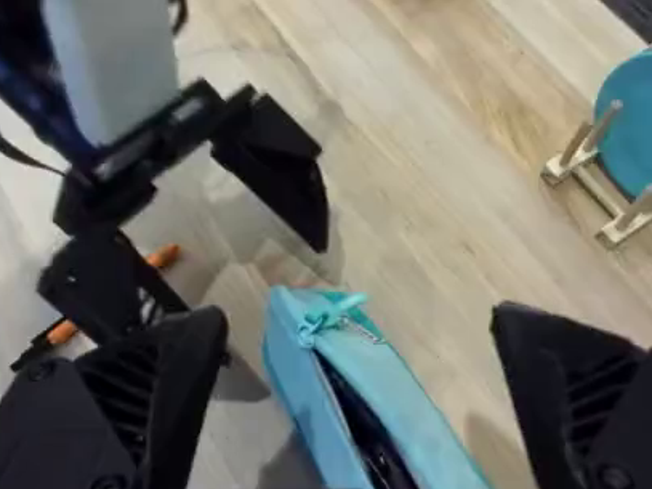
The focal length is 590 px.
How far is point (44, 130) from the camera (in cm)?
29.9
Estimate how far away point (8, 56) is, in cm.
28.8
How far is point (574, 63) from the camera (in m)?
0.521
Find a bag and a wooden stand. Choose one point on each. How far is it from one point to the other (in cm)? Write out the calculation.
Bag: pixel (382, 440), depth ≈ 34.1 cm
Wooden stand: pixel (633, 214), depth ≈ 42.4 cm
Offset across the image ≈ 23.3 cm
Depth offset = 42.4 - 34.1 = 8.3 cm
Total distance = sqrt(offset across the image^2 + depth offset^2) = sqrt(23.3^2 + 8.3^2) = 24.7 cm
